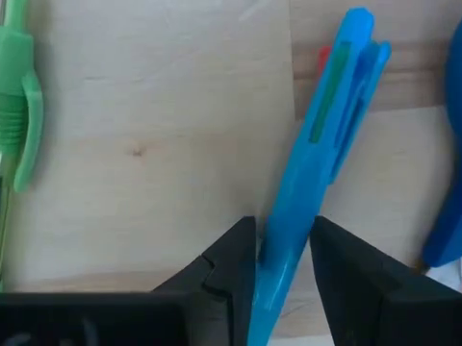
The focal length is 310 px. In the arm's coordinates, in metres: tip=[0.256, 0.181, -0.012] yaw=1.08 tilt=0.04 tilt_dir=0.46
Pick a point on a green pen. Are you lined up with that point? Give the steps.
Green pen: at (10, 110)
Where the gripper would land: (284, 228)
Offset right in the image ≈ -0.081 m
Offset up in the image ≈ 0.042 m
Image right, in the arm's axes = (cos(yaw), sin(yaw)) = (cos(1.08), sin(1.08)) = (0.471, 0.882)
Image up, in the arm's axes = (-sin(yaw), cos(yaw)) = (-0.882, 0.471)
Move = offset right * image right + offset up * image up = -0.081 * (0.471, 0.882) + 0.042 * (-0.882, 0.471) = (-0.075, -0.052) m
Goal = tip + move = (0.256, 0.181) + (-0.075, -0.052) = (0.181, 0.129) m
Length of the move = sqrt((-0.075)^2 + (-0.052)^2) = 0.091 m
Lined up (within 0.02 m)? 0.091 >= 0.02, so no
